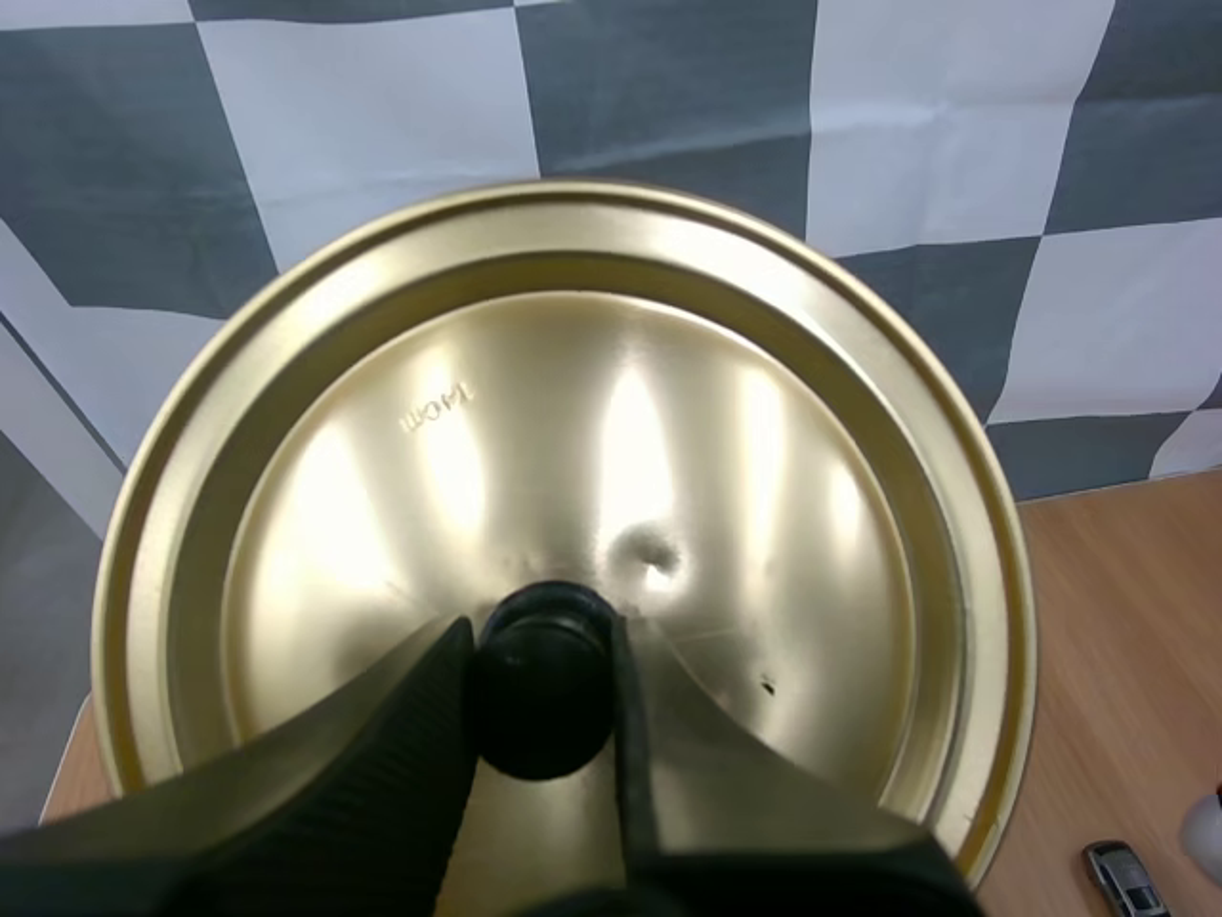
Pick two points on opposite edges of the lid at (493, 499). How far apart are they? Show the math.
Actual size ≈ 17.3 cm
Opposite edges: (135, 462), (1024, 556)
Size in the image = √((1024 - 135)² + (556 - 462)²) = 894 px
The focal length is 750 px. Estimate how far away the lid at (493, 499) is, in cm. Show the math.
Distance = focal length × actual size / size in the image = 750 × 17.3 / 894 = 14.5 cm
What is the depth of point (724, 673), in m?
0.148
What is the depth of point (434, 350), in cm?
15.5
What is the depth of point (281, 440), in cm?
15.4
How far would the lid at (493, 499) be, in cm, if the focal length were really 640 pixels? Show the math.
Distance = focal length × actual size / size in the image = 640 × 17.3 / 894 = 12.4 cm
